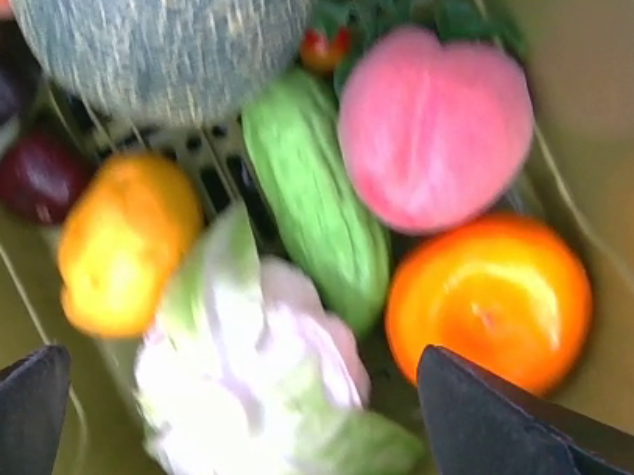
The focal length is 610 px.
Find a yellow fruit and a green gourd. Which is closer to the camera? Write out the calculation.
Yellow fruit: at (134, 225), depth ≈ 27.4 cm
Green gourd: at (161, 10), depth ≈ 19.3 cm
Compare the depths: 19.3 < 27.4
Closer to the camera: green gourd
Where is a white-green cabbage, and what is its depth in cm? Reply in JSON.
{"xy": [251, 377], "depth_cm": 24.5}
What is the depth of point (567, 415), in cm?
9.9
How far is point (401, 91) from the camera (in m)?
0.218
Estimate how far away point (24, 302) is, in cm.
30.9
